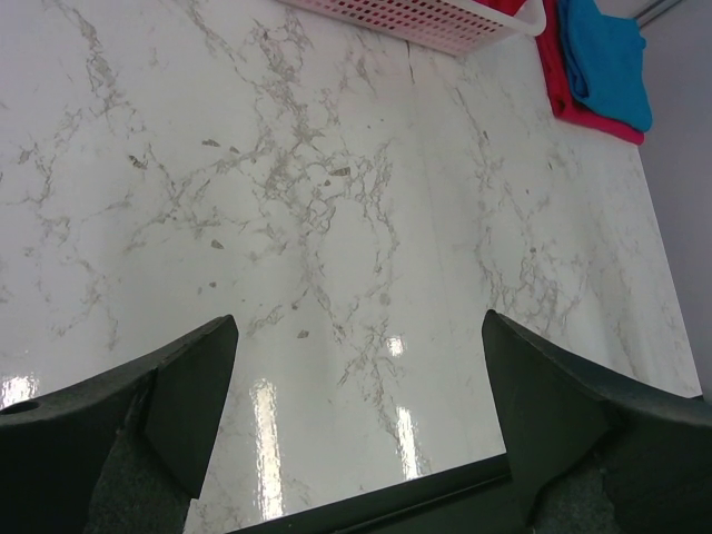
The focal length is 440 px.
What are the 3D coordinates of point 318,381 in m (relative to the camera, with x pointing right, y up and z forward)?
(-0.037, -0.096, 0.375)

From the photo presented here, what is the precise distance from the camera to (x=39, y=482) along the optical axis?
0.059m

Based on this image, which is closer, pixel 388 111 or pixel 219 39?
pixel 219 39

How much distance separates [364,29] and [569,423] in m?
0.519

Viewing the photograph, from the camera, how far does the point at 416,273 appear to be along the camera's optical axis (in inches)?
17.97

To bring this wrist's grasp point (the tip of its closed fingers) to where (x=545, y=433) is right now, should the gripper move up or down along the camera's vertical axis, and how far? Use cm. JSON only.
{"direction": "down", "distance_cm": 1.9}

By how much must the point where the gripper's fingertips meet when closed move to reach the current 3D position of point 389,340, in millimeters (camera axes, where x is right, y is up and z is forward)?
(29, -51, 271)

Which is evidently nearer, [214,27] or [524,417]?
[524,417]

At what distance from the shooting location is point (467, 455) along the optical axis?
1.429 feet

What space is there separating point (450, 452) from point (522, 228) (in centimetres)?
29.5

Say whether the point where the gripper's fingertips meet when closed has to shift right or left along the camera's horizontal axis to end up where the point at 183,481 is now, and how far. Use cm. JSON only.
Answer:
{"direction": "left", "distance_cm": 4.2}

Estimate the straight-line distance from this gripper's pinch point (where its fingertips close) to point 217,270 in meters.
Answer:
0.235

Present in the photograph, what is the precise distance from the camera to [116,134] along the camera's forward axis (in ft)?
1.109

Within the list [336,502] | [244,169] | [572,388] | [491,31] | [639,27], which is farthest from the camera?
[639,27]

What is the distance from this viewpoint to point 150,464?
8.9 centimetres

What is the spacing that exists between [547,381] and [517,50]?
0.696 meters

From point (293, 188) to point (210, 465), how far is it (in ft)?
0.792

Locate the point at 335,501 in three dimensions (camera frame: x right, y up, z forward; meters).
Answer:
(-0.022, -0.192, 0.358)

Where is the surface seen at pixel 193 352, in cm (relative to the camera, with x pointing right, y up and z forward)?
(-4.3, -2.1, 11.1)

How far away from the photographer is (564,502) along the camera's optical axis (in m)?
0.090

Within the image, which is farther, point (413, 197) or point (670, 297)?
point (670, 297)

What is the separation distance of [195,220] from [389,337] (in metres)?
0.205

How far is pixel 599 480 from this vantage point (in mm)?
76

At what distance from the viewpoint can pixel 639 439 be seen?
0.065m

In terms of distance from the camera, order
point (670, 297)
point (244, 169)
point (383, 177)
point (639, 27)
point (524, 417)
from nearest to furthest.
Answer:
point (524, 417) → point (244, 169) → point (383, 177) → point (670, 297) → point (639, 27)

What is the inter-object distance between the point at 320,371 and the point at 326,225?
0.443 ft

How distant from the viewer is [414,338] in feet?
1.430
